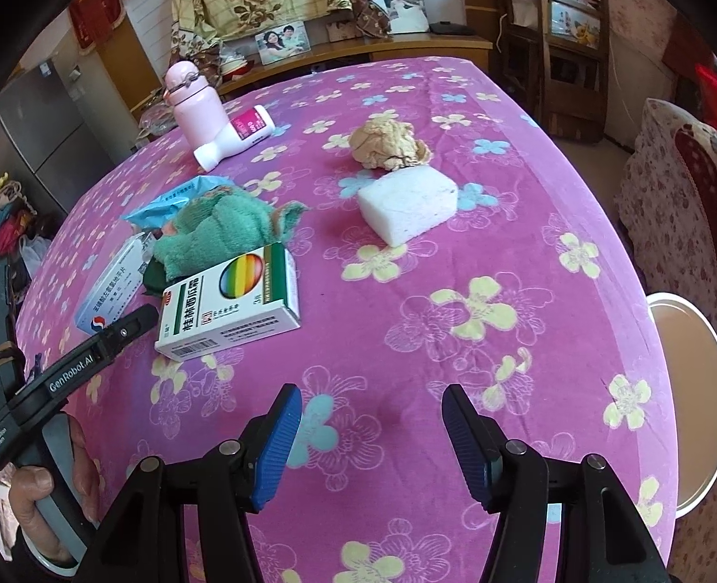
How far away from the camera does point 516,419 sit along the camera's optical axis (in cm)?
11.9

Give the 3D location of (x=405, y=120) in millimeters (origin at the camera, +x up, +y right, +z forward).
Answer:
(204, 53, 298)

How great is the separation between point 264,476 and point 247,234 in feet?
0.517

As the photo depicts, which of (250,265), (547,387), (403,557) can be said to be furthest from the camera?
(250,265)

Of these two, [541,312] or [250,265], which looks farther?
[250,265]

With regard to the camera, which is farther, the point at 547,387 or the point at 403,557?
the point at 547,387

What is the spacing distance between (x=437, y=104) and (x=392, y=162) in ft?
0.613

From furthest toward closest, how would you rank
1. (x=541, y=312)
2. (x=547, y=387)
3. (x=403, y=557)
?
1. (x=541, y=312)
2. (x=547, y=387)
3. (x=403, y=557)

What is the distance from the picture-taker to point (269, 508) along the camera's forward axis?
0.118m

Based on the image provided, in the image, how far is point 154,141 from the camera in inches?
24.82

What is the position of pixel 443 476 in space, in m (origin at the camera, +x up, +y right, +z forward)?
(-0.087, 0.040, 0.113)

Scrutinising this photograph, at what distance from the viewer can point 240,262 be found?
177 mm

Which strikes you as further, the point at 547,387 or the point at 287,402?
the point at 547,387

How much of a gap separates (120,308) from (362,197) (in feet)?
0.866

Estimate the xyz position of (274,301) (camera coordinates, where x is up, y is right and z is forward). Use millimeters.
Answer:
(-5, -46, 154)

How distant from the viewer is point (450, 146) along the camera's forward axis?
25.2 cm

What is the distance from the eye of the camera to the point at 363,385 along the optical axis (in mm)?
147

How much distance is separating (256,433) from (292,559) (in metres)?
0.095

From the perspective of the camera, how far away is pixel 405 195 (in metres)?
0.175

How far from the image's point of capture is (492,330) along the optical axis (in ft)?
0.485

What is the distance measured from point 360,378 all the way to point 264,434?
75mm

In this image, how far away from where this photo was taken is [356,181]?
0.243m

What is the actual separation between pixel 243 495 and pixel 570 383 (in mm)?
159
